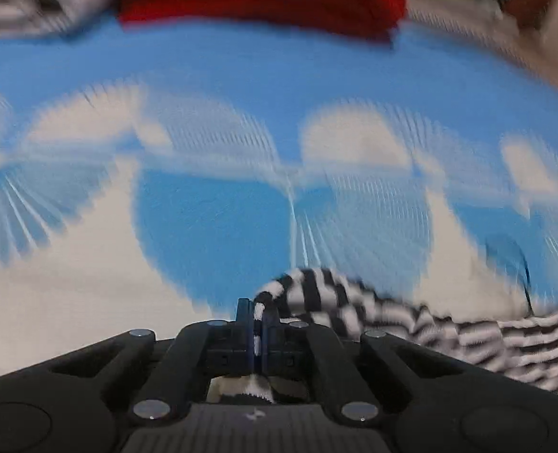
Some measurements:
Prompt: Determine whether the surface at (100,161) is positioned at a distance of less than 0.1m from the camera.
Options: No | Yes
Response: No

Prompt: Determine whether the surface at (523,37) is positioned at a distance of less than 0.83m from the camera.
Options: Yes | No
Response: No

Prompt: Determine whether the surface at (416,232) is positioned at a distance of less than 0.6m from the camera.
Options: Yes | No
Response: Yes

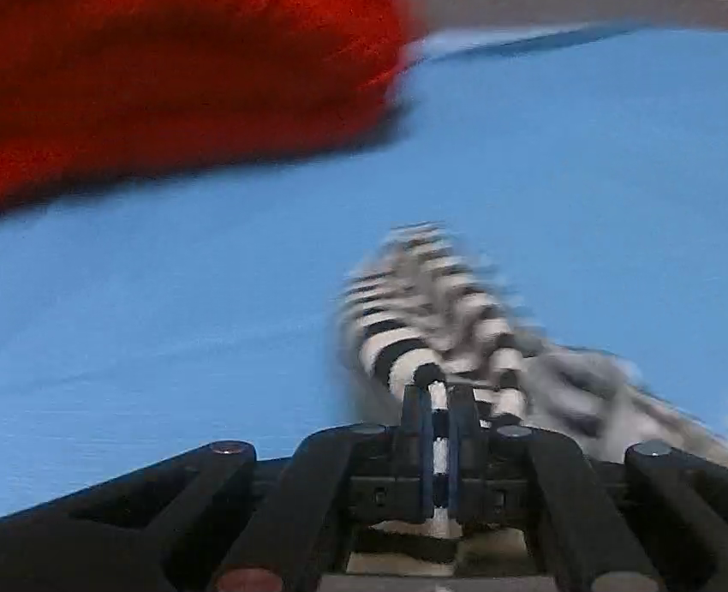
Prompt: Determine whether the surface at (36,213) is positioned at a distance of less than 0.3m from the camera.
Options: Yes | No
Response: No

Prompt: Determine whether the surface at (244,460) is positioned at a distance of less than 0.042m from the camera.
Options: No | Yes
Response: No

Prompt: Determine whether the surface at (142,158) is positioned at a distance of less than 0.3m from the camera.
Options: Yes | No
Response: No

